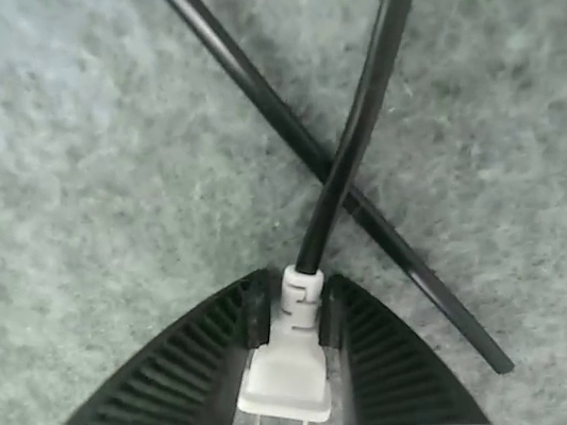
Is the gap between the camera and the spot at pixel (342, 168) smaller than 0.04 m? no
depth from camera for the spot at pixel (44, 140)
I need it in metres. The distance between the lens and the spot at pixel (44, 140) is 0.109 m.
Please tell me the depth of the spot at pixel (406, 18) as seen from the camera. I need it in metres. The image puts the spot at pixel (406, 18) at a depth of 0.093 m.
How far is the spot at pixel (465, 71) from where the picture was taken (metres)? The camera depth at the spot at pixel (465, 71) is 0.098 m.
what's the real distance the spot at pixel (465, 71) to the spot at pixel (522, 129)
I need it in metres. The estimated distance from the spot at pixel (522, 129) to the spot at pixel (465, 71) is 0.019 m.
Please determine how far apart the spot at pixel (342, 168) and the spot at pixel (431, 60) are. I need it in metres. The spot at pixel (342, 168) and the spot at pixel (431, 60) sit about 0.029 m from each other.
